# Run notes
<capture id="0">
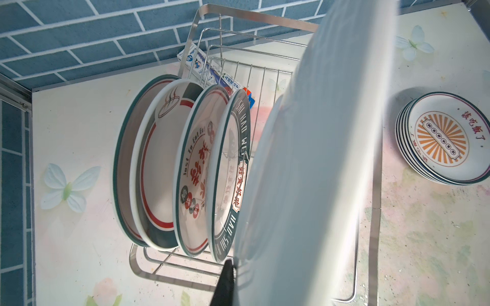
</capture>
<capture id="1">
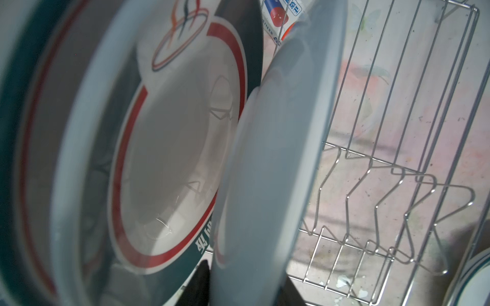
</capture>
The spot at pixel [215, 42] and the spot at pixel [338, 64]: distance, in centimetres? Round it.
6
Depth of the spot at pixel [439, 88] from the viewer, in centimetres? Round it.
23
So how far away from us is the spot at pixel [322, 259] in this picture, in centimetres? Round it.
25
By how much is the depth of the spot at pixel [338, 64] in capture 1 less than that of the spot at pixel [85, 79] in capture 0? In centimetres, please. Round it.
33
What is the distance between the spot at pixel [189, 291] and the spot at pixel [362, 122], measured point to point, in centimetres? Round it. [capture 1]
28
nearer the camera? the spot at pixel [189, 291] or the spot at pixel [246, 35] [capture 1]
spot at pixel [189, 291]
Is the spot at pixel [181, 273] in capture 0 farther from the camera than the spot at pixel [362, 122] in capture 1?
Yes.
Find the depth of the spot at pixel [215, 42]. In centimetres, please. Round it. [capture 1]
8
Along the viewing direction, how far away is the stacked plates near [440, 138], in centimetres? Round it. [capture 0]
35
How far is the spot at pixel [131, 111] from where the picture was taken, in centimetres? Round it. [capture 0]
16
